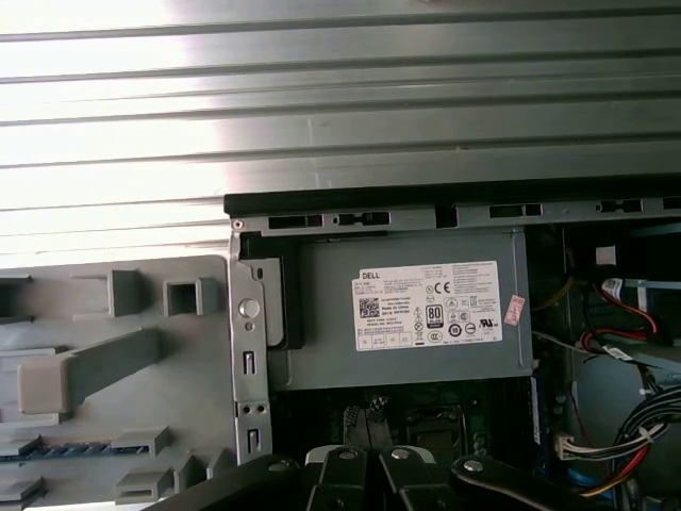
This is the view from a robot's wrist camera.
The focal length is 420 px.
How far is pixel 311,40 to pixel 259,142 in millimeters?
~105 mm

How far would I have to move to get from pixel 612,485 to pixel 535,146 in a straight line in millimeters?
~284 mm

How far does the camera sit from pixel 612,485 in millimeters?
~313 mm

Distance from pixel 315,111 to pixel 439,186 in millimeters?
~210 mm

How far away from the viewer does pixel 311,40 sit in millimeters?
~383 mm

What's the distance to pixel 535,146 from the camera position in millimeters?
~384 mm

How much distance separates the camera from pixel 259,142 in millimeters?
~379 mm

Which one is more distant from the lens: pixel 621,116 or pixel 439,186?
Pixel 621,116

